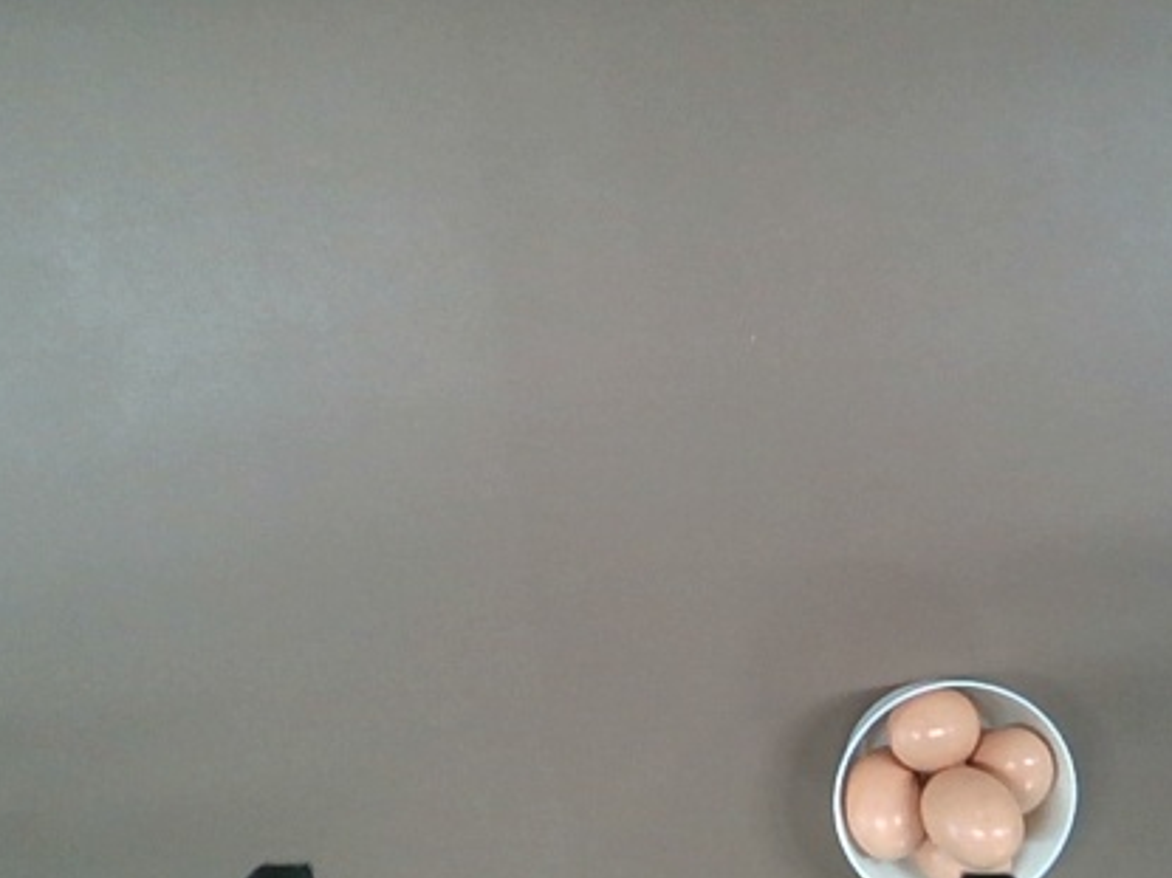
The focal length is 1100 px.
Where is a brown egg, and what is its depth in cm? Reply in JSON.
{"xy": [933, 732], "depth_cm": 52.2}
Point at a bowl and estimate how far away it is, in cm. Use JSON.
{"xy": [1003, 707], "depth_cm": 54.8}
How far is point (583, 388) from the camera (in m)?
0.547
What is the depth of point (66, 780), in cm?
56.0
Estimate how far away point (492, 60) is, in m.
0.528
